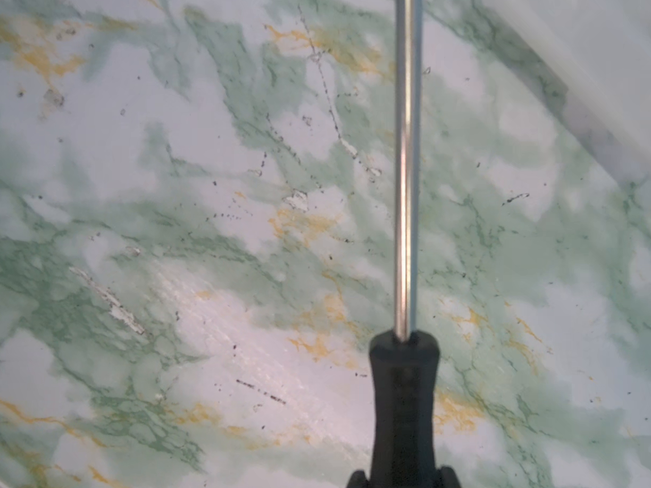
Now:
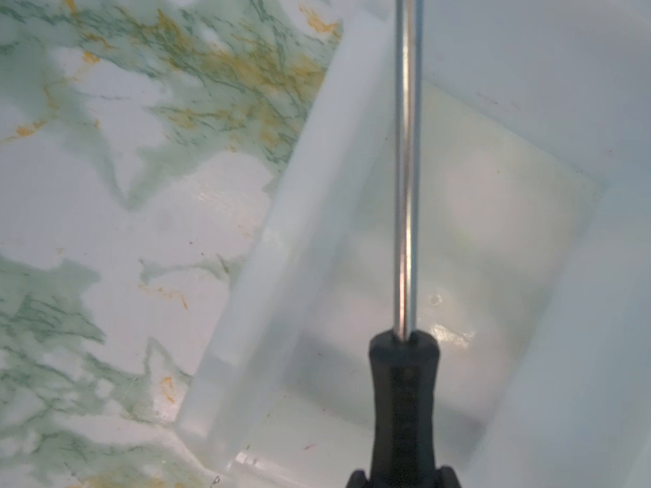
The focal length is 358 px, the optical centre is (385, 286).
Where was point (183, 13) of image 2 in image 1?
out of view
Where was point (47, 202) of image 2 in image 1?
out of view
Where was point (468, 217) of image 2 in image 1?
out of view
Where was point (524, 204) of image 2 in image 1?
out of view
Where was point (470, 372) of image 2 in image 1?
out of view
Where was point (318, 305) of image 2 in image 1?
out of view
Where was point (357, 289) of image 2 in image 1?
out of view
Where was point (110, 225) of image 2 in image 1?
out of view
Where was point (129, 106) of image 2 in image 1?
out of view
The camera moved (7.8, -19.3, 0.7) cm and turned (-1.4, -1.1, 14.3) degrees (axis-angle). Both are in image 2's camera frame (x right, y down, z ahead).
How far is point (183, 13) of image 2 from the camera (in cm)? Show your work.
In image 1: out of view, so can't triangulate
Estimated depth ≈ 14.9 cm
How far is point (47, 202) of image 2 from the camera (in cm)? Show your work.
In image 1: out of view, so can't triangulate
Estimated depth ≈ 15.3 cm
